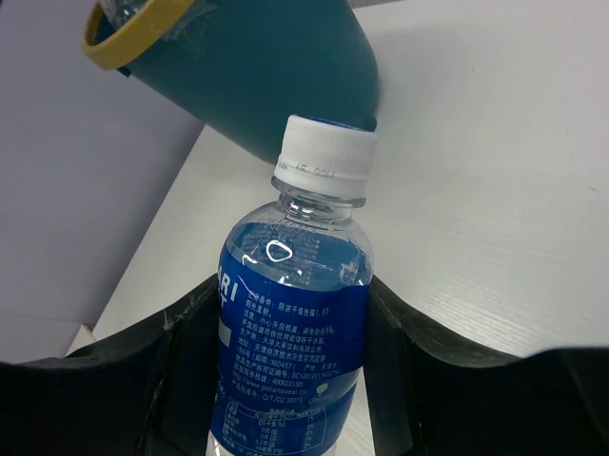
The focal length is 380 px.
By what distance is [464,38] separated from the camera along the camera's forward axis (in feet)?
1.43

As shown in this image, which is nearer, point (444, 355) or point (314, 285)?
point (444, 355)

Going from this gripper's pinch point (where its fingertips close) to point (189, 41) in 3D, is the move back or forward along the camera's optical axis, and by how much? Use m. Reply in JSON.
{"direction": "forward", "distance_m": 0.147}

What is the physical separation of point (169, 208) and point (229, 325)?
624 millimetres

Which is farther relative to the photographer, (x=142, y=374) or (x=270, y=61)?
(x=270, y=61)

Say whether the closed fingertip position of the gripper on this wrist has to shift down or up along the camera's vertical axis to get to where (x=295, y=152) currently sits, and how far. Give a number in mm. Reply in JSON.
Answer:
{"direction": "up", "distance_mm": 44}

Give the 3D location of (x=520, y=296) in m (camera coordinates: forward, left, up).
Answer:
(0.301, -0.173, -0.053)

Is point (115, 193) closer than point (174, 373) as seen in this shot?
No

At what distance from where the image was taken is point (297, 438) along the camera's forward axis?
4.77 inches

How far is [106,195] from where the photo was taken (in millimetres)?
686

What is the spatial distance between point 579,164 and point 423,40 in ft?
0.85

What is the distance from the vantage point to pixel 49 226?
637 millimetres

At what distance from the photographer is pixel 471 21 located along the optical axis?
440 millimetres

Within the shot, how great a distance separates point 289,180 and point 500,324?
0.26m

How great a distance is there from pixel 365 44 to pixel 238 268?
1.348 feet

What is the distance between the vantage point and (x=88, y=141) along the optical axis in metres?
0.64

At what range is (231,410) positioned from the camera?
4.72 inches

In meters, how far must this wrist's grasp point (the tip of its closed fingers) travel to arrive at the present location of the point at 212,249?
0.44

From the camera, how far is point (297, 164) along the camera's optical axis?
11.7cm

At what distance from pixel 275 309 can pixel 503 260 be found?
0.905ft

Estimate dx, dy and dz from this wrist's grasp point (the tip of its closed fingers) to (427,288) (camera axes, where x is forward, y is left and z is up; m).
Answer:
(0.200, -0.118, -0.034)

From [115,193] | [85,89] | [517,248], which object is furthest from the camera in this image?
[115,193]

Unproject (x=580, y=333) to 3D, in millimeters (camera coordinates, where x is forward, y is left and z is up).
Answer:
(269, -199, -75)

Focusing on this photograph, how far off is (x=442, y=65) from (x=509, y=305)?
0.29m

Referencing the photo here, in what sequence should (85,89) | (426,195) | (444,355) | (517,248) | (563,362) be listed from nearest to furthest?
(563,362)
(444,355)
(517,248)
(426,195)
(85,89)

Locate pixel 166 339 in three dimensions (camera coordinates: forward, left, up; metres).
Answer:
(0.083, 0.031, -0.024)

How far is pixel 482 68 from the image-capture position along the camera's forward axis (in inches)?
15.95
